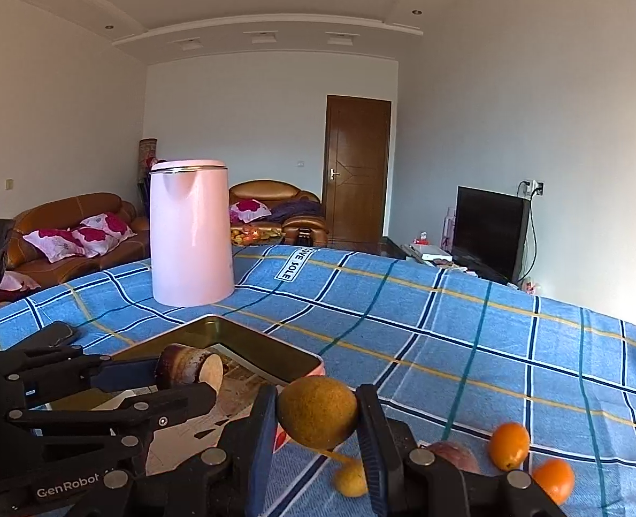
[request] Which lies at the greater depth: the surface at <433, 196> or the surface at <393, 152>? Use a full sentence.
[reply] Between the surface at <433, 196> and the surface at <393, 152>, the object deeper in the scene is the surface at <393, 152>.
[request] Depth of the surface at <584, 289> from the viewer? Answer in m. Use a full sentence.
[reply] Along the camera's viewing axis, the surface at <584, 289> is 1.09 m out.
[request] what is distance of the surface at <146, 153> to the camera
Answer in m. Use a full sentence.
[reply] The estimated depth of the surface at <146, 153> from the camera is 4.00 m.
[request] The surface at <105, 163> vs the surface at <355, 372>, which is nearer the lens? Use a full sentence.
[reply] For the surface at <105, 163> versus the surface at <355, 372>, closer to the camera is the surface at <355, 372>.
[request] Tell me the distance from the viewpoint to the surface at <413, 134>. Answer in m. Use a full sentence.
[reply] In this image, the depth of the surface at <413, 134> is roughly 3.61 m.
[request] How far off is the surface at <584, 289> from the surface at <146, 153>? Answer in m. Use a full sentence.
[reply] The distance separating the surface at <146, 153> and the surface at <584, 289> is roughly 4.86 m.
